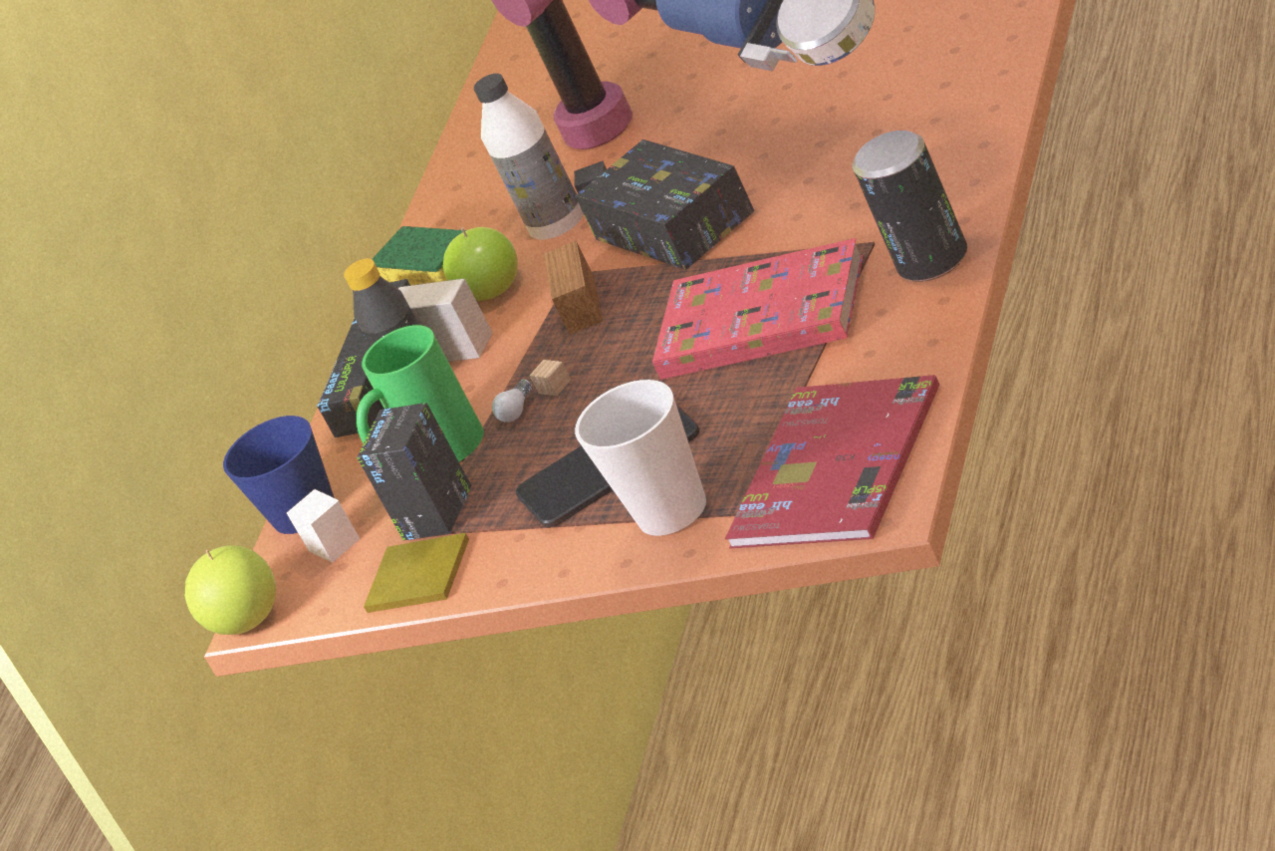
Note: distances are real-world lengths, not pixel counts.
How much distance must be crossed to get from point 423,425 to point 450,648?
0.863 m

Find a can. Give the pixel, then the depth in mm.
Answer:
(909, 205), 3097 mm

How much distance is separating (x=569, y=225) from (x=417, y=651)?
0.621 meters

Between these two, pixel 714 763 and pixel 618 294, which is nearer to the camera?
pixel 618 294

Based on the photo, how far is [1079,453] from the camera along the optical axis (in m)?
4.474

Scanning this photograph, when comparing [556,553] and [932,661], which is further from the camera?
[932,661]

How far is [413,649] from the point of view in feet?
12.658

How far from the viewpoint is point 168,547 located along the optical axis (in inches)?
135.63

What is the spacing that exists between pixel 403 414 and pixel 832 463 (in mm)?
393

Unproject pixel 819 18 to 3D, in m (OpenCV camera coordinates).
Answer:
(0.159, -0.357, 3.155)

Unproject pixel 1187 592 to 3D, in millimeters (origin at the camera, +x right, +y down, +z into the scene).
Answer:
(640, 194, 4187)

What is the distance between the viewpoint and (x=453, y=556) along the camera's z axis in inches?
121.51

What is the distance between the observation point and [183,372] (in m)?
3.521

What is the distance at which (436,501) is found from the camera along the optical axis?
10.203 ft

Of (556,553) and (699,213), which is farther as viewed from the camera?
(699,213)

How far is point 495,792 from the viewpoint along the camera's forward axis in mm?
3977

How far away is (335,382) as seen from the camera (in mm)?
3325

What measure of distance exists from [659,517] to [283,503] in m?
0.396
